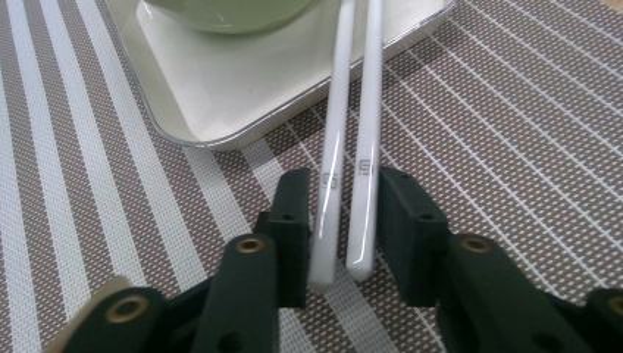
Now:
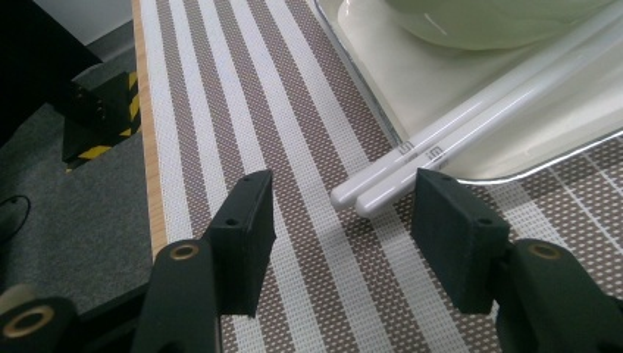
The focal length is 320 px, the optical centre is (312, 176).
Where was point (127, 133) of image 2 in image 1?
hidden
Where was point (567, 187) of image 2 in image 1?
[302, 143]
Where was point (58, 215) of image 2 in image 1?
out of view
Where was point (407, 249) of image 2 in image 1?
[175, 215]
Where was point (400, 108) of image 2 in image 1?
[180, 90]
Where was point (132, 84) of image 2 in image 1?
hidden
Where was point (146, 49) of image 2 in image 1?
out of view
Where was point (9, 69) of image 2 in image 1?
out of view
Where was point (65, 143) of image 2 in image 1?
out of view
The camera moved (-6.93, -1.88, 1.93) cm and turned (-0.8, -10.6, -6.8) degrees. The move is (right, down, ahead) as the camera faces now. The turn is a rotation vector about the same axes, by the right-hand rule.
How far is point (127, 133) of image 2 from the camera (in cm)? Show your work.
Same point in image 1: hidden, so can't triangulate
Depth ~ 112.0 cm
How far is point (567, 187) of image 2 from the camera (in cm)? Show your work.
Same point in image 1: (302, 143)
Lens distortion: small
Without the rotation = (302, 143) rotated by (0.8, 10.6, 6.8) degrees = (366, 141)
Parallax in x = 366 - 567 = -201 px
Pixels from centre = 366 - 312 = 54 px
Depth = (focal length * move right - pixels from centre * move ahead) / parallax = (320 * (-6.93) - 54 * 1.93) / (-201) = (-2217.6 - 104.22) / (-201) = -2321.82 / (-201) = 11.6 cm
